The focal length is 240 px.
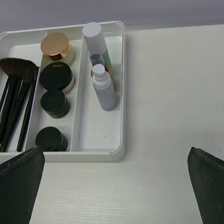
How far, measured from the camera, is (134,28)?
527mm

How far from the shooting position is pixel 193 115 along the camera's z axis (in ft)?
1.346

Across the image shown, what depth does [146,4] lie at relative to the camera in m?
0.495

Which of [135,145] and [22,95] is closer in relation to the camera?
[135,145]

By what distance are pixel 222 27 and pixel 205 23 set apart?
0.047 m

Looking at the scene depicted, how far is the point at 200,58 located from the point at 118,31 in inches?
6.69

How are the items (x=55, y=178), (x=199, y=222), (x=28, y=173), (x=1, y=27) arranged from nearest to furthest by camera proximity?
1. (x=28, y=173)
2. (x=199, y=222)
3. (x=55, y=178)
4. (x=1, y=27)

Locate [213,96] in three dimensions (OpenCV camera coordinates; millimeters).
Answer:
(177, -26, 419)

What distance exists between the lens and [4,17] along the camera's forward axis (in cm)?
54.3

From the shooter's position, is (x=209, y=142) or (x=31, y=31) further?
(x=31, y=31)

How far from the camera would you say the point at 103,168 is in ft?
1.297

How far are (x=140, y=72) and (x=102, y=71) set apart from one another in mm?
140

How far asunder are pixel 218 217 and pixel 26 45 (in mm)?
534

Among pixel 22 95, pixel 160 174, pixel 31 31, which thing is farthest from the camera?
pixel 31 31

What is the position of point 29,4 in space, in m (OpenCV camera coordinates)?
(-0.172, -0.223, 0.508)

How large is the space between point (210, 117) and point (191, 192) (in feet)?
0.425

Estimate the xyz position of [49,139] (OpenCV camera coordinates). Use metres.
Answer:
(-0.102, 0.045, 0.396)

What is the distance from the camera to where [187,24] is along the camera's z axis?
51.7 centimetres

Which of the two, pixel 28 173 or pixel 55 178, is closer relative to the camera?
pixel 28 173

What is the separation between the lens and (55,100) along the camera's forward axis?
430 millimetres

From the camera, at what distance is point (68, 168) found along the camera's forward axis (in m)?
0.405

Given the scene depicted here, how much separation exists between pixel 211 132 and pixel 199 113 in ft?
0.125

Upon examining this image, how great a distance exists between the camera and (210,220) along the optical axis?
0.110m
